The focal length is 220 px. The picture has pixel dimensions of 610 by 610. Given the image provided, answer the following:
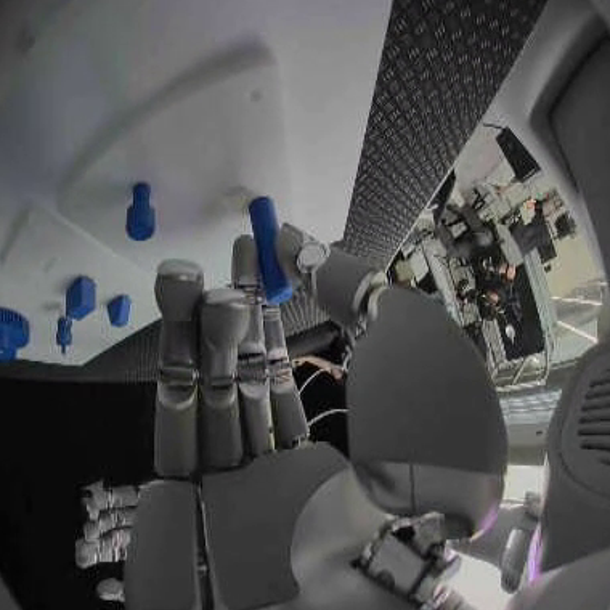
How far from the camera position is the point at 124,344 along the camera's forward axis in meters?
0.229

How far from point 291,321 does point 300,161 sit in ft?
1.165

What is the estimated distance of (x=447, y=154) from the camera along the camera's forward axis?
0.146 metres

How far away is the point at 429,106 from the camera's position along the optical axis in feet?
0.335

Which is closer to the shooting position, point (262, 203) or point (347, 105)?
point (347, 105)

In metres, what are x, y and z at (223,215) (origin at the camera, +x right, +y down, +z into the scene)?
(-0.050, -0.044, 0.124)

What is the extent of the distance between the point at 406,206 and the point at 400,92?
0.424 feet

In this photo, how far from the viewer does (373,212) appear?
0.201m

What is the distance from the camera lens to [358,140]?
113 mm

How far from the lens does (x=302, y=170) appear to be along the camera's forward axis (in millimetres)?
121

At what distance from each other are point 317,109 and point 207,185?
2.45 inches

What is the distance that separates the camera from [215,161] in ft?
0.294

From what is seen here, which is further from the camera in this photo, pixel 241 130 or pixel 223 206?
pixel 223 206

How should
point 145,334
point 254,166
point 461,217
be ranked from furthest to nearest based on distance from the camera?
point 461,217 > point 145,334 > point 254,166

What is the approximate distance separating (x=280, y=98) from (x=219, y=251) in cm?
10.3

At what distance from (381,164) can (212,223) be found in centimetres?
12.4

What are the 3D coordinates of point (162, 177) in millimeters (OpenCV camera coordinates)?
(-66, -48, 82)

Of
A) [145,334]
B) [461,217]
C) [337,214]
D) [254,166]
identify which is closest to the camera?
[254,166]

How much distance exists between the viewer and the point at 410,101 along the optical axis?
9.8 centimetres

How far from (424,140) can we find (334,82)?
9.3 centimetres

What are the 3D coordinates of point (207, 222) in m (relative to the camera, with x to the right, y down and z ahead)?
(-0.060, -0.041, 0.123)

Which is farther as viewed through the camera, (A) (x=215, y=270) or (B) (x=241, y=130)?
(A) (x=215, y=270)

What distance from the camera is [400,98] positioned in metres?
0.096
